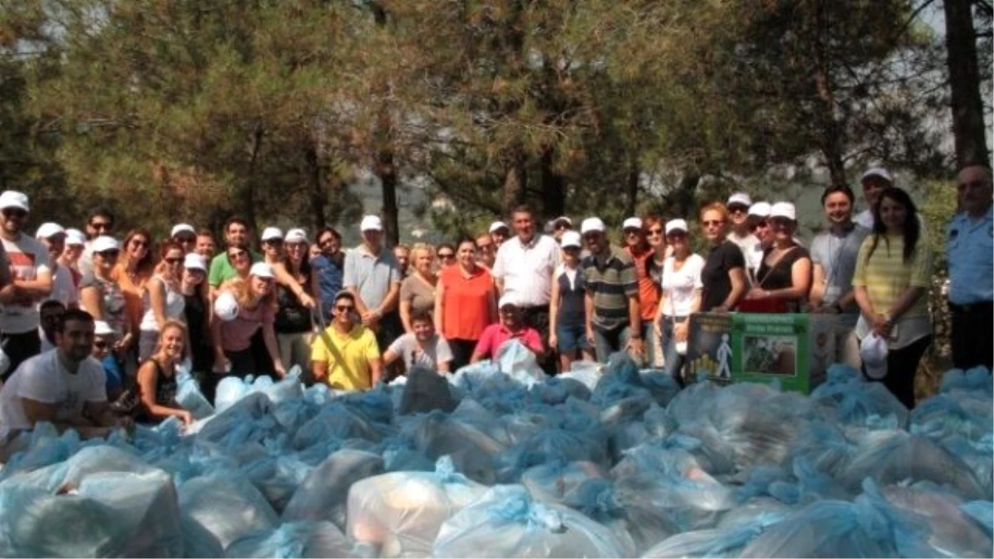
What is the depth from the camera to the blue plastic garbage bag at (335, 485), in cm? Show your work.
Edge pixels: (283, 519), (382, 458)
True size across the view: about 36.4 cm
Size in pixels = sqrt((382 - 283)^2 + (519 - 458)^2) = 116 px
Focal length: about 1500 px
Distance = focal length * true size / size in pixels = 1500 * 36.4 / 116 = 470.7 cm
